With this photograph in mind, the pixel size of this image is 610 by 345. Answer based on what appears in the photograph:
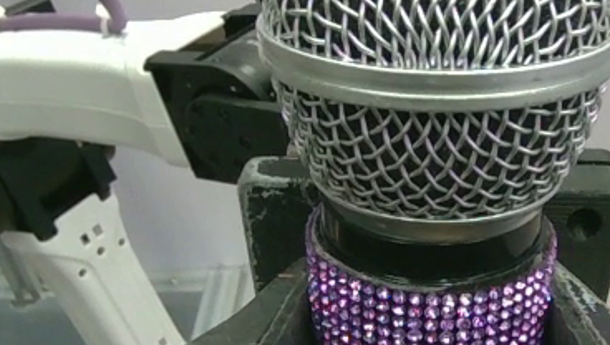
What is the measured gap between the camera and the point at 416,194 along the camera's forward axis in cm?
9.3

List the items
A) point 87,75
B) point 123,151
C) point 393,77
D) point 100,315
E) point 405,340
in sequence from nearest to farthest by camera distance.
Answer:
point 393,77 → point 405,340 → point 87,75 → point 100,315 → point 123,151

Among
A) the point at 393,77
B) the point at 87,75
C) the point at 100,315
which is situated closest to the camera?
the point at 393,77

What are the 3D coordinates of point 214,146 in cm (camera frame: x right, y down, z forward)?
(-3.5, -1.0, 30.7)

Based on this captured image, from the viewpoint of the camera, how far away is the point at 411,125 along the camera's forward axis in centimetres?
8.6

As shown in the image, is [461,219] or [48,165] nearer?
[461,219]

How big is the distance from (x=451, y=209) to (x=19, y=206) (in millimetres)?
419

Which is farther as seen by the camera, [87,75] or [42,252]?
[42,252]

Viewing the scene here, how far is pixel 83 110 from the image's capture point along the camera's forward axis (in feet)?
1.240

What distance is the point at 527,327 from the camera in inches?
4.15

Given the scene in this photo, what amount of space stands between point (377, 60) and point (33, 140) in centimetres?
42.1

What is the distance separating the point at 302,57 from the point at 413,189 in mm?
22

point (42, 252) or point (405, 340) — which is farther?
point (42, 252)

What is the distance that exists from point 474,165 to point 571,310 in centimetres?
3.2

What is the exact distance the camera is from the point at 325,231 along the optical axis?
0.112 metres

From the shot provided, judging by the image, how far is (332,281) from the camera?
108mm

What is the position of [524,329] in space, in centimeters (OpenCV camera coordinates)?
(3.3, 2.4, 10.5)

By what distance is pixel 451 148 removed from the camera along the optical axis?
0.087 metres

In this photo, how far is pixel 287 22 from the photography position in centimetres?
9.1

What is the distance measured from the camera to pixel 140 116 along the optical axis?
344mm

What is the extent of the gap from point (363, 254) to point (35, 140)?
15.89 inches

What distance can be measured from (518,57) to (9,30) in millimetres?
384

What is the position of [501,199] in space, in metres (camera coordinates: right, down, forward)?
(0.026, 0.004, 0.093)
